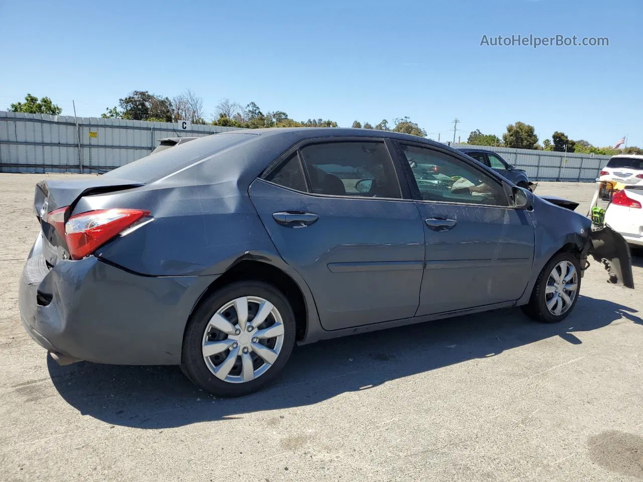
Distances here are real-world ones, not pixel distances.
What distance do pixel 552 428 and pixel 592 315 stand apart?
8.67 ft

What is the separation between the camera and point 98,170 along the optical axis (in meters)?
23.4

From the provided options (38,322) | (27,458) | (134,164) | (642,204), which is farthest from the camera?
(642,204)

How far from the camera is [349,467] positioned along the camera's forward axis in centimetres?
246

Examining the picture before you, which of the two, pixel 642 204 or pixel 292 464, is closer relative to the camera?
pixel 292 464

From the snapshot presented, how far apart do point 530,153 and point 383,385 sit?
35.4 meters

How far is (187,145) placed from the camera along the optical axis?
3602mm

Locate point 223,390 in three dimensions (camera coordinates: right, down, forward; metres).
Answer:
(-0.59, 0.90, 3.01)

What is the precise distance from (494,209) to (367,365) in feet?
5.49

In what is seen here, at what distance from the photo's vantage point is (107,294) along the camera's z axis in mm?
2643

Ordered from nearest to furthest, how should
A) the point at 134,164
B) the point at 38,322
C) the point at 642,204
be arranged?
the point at 38,322 < the point at 134,164 < the point at 642,204

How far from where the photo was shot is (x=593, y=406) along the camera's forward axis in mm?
3189

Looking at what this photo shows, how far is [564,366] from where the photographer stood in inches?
149

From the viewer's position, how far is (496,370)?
12.0ft

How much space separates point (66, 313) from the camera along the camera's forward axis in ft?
8.76

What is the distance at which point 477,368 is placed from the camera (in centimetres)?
369

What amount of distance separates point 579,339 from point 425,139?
2.23m

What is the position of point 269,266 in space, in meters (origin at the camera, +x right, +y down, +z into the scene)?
(-0.32, 0.16, 3.11)

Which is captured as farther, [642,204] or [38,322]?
[642,204]

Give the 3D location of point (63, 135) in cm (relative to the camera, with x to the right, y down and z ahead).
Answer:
(-1148, -470, 2231)

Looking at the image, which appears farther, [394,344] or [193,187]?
[394,344]

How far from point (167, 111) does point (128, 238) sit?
43191mm

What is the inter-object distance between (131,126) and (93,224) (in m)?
22.8
